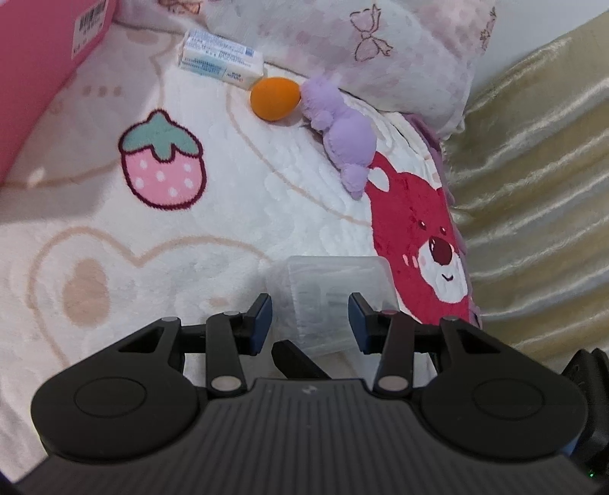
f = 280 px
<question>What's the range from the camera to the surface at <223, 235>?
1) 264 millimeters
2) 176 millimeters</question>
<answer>2)</answer>
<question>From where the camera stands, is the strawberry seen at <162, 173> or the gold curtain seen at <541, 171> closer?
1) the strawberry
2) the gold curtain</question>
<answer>1)</answer>
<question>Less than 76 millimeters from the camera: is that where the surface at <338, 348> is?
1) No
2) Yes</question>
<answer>1)</answer>
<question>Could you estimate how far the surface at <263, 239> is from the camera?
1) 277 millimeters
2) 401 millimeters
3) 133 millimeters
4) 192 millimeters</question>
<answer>4)</answer>
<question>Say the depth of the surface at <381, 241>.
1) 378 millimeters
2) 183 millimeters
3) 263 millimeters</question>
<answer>3)</answer>
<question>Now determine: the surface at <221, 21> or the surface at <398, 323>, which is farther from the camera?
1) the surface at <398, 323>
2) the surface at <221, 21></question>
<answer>2)</answer>
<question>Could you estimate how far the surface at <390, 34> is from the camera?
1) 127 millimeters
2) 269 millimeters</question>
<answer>2)</answer>
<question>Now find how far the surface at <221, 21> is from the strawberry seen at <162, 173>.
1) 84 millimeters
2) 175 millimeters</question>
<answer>2)</answer>
